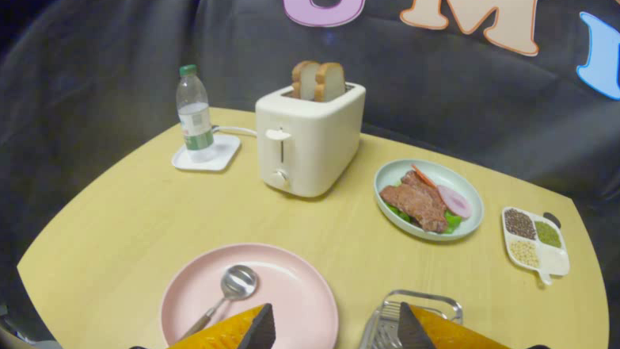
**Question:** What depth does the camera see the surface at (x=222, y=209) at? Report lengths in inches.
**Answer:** 16 in.

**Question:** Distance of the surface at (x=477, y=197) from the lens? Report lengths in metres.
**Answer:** 0.39 m.

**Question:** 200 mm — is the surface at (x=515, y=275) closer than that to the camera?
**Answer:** No.

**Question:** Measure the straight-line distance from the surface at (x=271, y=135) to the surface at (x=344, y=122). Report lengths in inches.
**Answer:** 5 in.

